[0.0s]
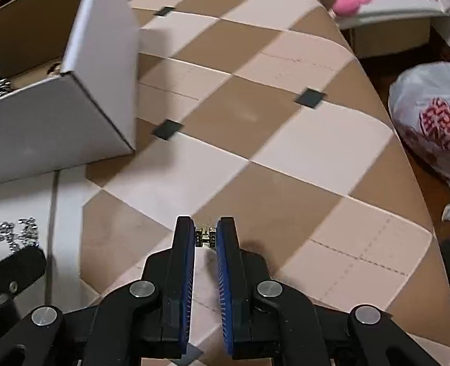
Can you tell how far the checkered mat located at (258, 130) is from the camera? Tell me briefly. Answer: Looks like 167 mm.
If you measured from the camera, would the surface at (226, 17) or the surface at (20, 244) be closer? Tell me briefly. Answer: Should be the surface at (20, 244).
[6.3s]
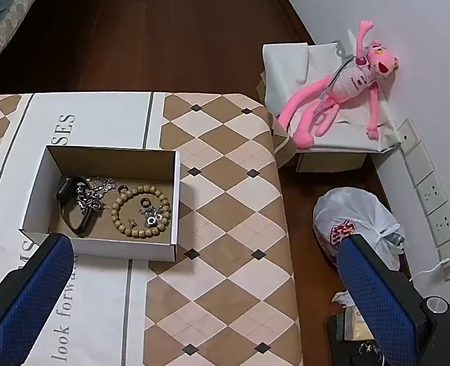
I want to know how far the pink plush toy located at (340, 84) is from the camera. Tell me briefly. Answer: Close to 853 mm.
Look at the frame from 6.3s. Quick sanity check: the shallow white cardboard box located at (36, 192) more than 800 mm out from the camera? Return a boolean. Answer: false
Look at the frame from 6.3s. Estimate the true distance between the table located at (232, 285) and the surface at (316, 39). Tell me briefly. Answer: Approximately 1192 mm.
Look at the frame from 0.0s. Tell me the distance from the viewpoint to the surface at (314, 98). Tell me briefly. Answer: 168 mm.
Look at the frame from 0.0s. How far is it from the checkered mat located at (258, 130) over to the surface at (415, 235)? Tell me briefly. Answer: Approximately 98 mm.
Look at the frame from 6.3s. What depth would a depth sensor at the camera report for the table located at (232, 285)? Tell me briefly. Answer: Roughly 377 mm.
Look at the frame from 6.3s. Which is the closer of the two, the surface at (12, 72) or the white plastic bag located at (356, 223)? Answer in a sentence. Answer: The white plastic bag located at (356, 223) is in front.
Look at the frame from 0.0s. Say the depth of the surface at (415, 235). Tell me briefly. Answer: Roughly 129 mm.
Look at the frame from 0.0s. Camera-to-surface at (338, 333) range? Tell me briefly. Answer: Depth: 72 mm.
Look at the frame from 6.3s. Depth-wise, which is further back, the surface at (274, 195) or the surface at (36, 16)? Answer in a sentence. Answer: The surface at (36, 16), it's more distant.
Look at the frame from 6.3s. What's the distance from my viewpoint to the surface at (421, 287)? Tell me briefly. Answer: Looks like 726 mm.
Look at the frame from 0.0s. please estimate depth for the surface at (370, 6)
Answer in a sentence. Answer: Its depth is about 515 mm.
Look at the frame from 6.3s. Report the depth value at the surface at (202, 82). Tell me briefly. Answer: Close to 1182 mm.
